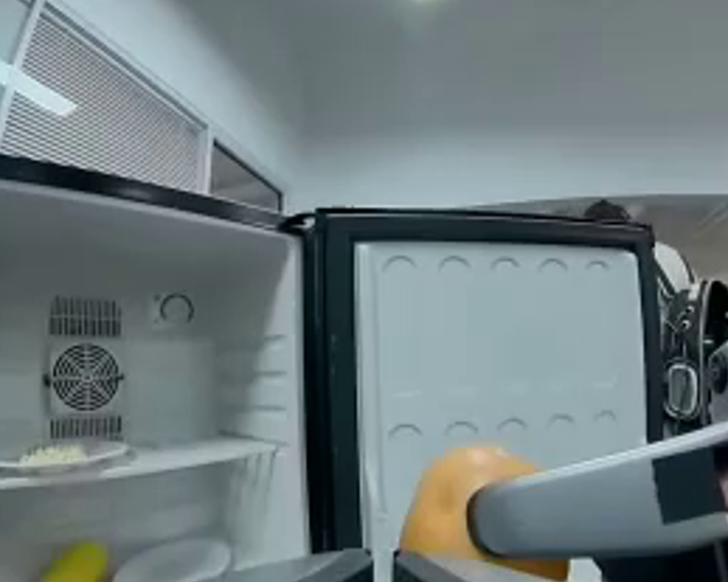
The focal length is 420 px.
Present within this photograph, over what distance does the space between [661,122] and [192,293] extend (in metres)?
3.018

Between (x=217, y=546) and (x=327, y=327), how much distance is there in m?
0.338

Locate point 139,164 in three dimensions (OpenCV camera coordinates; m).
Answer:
(-0.996, -0.576, 1.761)

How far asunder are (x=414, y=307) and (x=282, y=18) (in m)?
3.092

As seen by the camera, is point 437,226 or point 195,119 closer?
point 437,226

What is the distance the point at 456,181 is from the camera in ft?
9.067

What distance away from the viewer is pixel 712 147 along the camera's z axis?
2251mm

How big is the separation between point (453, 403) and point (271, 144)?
108.62 inches

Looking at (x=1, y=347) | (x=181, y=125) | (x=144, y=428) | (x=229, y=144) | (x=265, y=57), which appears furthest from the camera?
(x=265, y=57)

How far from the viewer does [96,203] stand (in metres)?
0.329

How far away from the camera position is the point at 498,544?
0.390 ft

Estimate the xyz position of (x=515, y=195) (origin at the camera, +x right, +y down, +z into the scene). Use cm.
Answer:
(97.6, -63.3, 264.7)

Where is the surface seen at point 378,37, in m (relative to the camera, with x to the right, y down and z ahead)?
(0.092, -1.881, 2.946)

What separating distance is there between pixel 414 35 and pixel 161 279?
9.912ft

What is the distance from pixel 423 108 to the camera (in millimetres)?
2838

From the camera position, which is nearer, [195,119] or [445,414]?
[445,414]

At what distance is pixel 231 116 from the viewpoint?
8.004 feet

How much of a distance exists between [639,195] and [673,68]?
94.1cm

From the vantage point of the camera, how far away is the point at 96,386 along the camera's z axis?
464 millimetres

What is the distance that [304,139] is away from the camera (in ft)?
10.255

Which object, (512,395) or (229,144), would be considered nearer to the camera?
(512,395)

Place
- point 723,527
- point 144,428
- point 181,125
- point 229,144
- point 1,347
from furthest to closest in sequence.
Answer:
point 229,144 > point 181,125 > point 144,428 > point 1,347 > point 723,527

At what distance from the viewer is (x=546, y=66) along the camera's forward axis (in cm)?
257.6
